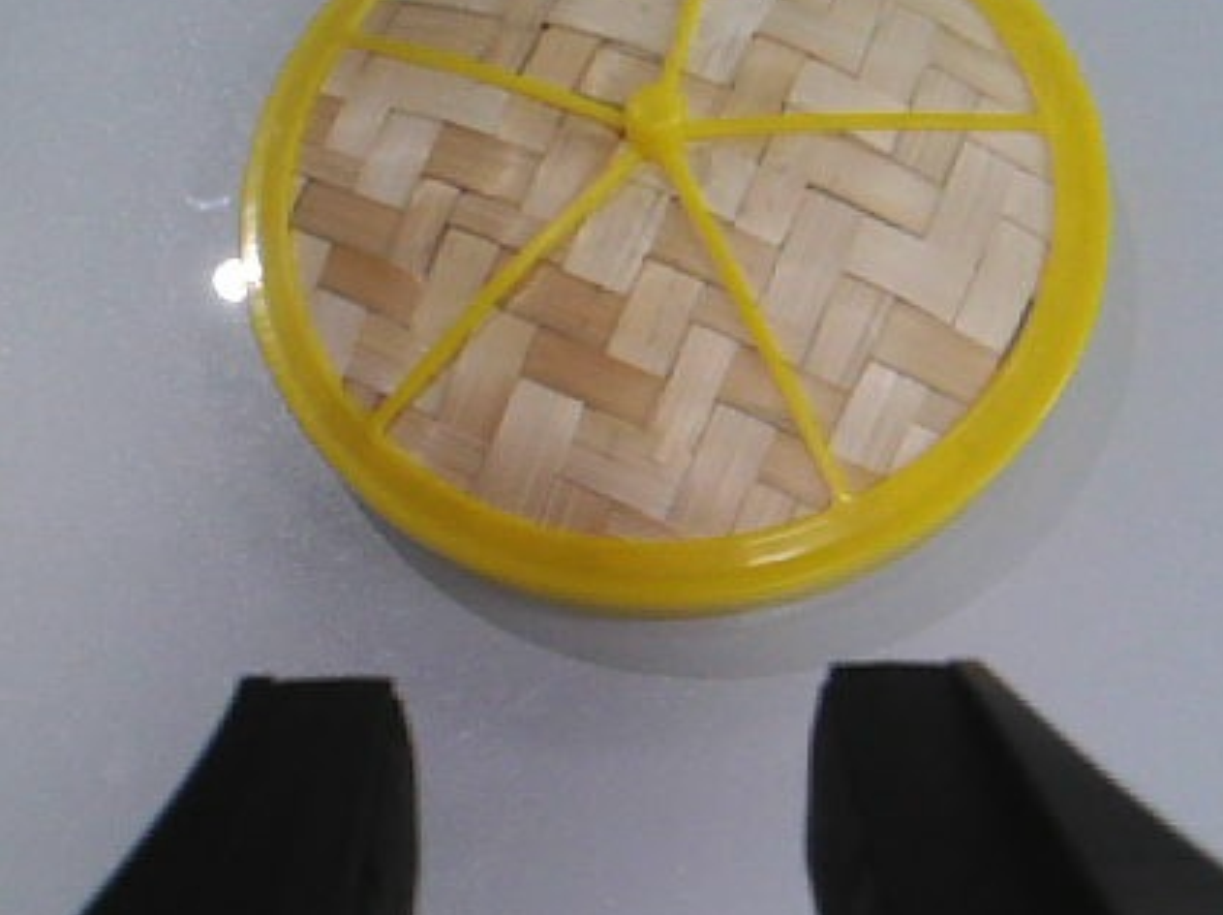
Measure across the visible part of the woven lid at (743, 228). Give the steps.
Physical span ≈ 21.9 cm
Opposite edges: (248, 228), (1102, 228)
Apparent span = 1102 - 248 = 854 px
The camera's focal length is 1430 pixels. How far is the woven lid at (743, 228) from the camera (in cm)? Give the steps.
Distance from the camera = focal length * physical span / apparent span = 1430 * 21.9 / 854 = 36.7 cm
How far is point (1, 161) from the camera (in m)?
0.415
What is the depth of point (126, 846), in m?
0.338
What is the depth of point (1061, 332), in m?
0.347
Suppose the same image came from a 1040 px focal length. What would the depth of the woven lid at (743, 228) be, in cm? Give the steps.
Distance from the camera = focal length * physical span / apparent span = 1040 * 21.9 / 854 = 26.7 cm
